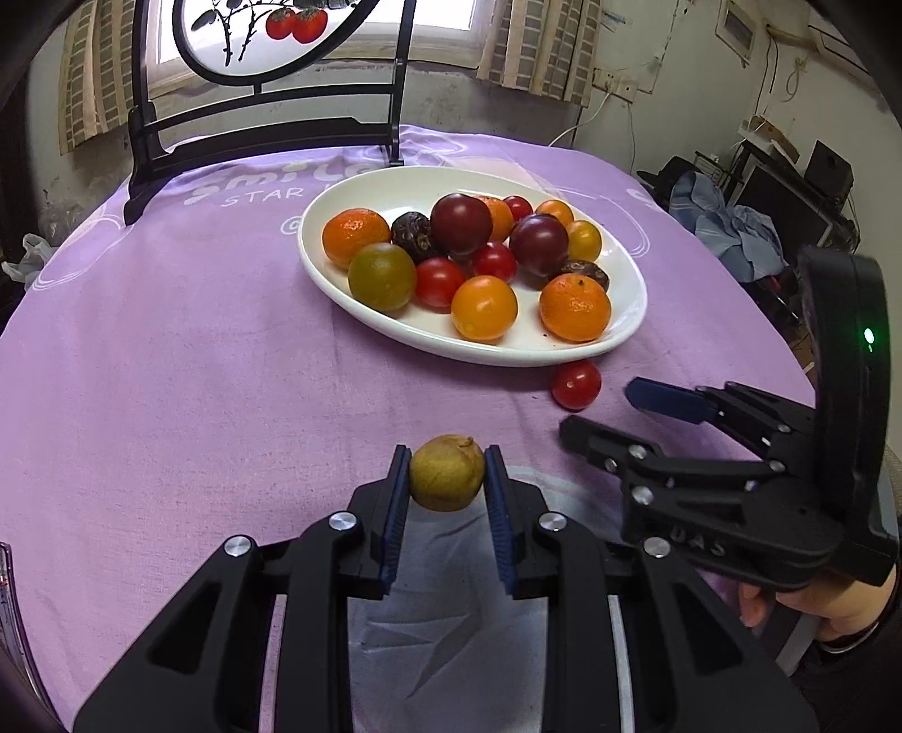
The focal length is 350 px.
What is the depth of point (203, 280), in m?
0.203
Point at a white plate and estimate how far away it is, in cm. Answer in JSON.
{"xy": [393, 191], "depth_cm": 28.3}
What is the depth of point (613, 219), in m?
0.355
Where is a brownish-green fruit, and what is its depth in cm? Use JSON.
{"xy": [449, 464], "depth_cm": 10.6}
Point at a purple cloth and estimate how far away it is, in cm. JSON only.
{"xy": [189, 395], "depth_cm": 15.0}
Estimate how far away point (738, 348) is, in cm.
25.1
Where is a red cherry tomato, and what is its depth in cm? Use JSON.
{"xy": [578, 383], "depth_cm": 17.3}
